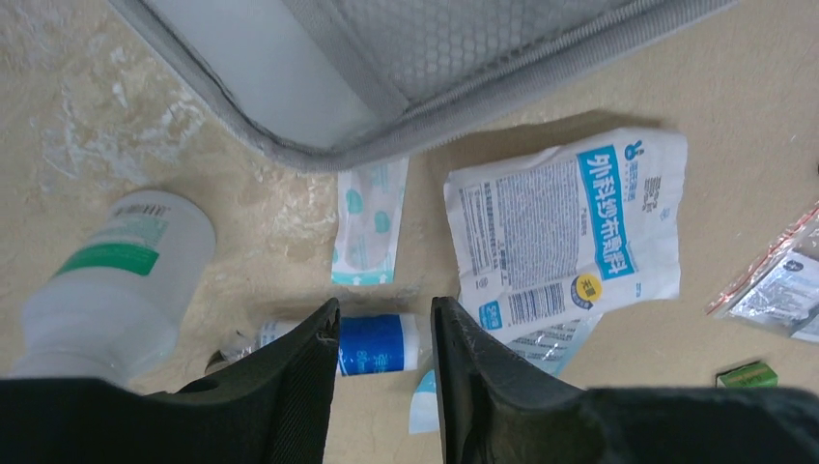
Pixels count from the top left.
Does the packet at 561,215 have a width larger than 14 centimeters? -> no
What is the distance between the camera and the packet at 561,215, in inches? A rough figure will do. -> 7
